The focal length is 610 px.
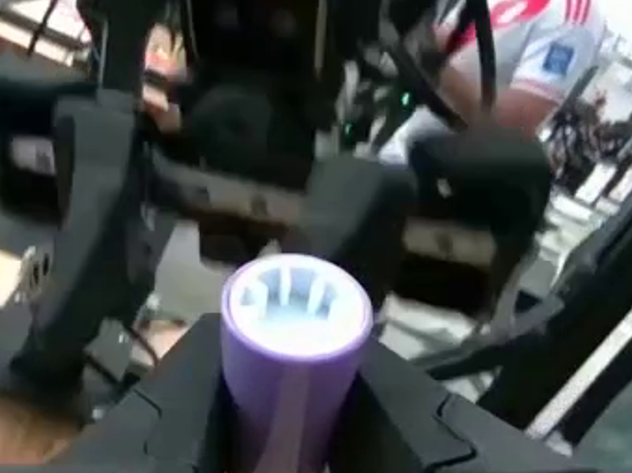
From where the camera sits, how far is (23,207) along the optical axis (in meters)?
0.22

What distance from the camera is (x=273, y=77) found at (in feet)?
0.66

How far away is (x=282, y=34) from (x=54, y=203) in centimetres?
10.8

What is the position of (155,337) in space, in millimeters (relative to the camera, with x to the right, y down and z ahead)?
(-172, 109, 628)

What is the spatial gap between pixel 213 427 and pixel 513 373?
1.582ft

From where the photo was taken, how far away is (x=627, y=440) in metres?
2.60

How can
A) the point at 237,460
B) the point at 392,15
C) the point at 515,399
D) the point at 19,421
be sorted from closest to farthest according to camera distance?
the point at 237,460 → the point at 392,15 → the point at 19,421 → the point at 515,399

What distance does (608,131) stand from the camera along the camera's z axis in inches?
177.92

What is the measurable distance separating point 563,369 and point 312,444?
471 millimetres

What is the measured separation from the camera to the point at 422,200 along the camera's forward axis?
0.645ft

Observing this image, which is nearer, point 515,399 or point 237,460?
point 237,460

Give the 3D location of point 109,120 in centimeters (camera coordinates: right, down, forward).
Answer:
(-6.4, -3.6, 17.9)

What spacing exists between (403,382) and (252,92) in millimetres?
139

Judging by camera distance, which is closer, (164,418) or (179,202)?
(164,418)

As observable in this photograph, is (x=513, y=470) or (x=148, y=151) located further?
(x=148, y=151)

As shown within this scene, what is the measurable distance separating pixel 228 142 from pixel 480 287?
9.4cm

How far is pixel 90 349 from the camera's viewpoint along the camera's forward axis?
1.691ft

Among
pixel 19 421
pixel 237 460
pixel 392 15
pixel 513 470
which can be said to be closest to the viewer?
pixel 513 470

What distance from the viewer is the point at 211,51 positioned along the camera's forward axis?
0.652ft

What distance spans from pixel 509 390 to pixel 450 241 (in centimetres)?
36.0

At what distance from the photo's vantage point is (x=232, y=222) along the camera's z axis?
0.679 ft

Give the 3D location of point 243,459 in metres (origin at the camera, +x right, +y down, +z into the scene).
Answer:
(-0.010, 0.029, 0.079)

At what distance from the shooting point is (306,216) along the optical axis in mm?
173
